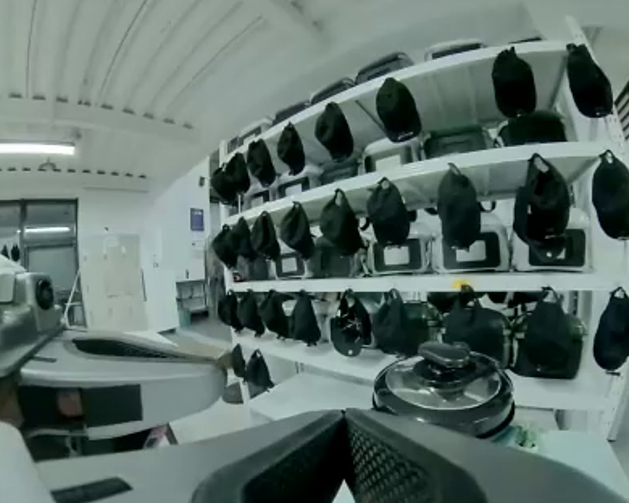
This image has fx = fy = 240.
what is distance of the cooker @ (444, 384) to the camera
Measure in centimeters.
31.1
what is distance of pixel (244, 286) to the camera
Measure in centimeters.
144.6
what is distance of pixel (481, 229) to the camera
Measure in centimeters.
84.0
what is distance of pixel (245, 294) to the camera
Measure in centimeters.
138.1
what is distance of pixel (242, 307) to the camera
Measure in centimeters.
133.5
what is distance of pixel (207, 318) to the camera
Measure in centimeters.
431.2
